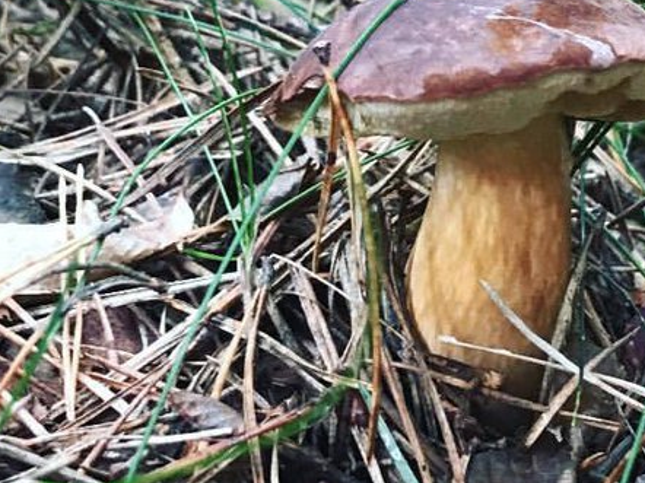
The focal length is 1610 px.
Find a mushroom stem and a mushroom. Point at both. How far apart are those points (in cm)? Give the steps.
Mushroom stem: at (495, 248), depth ≈ 32.2 cm
Mushroom: at (491, 133), depth ≈ 31.9 cm
Gap in the image plane ≈ 2.3 cm
Depth gap = 32.2 - 31.9 = 0.3 cm
Straight-line distance = √(gap in the image plane² + depth gap²) = √(2.3² + 0.3²) = 2.3 cm
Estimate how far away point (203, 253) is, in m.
0.330
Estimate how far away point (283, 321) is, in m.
0.331
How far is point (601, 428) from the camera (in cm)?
32.5
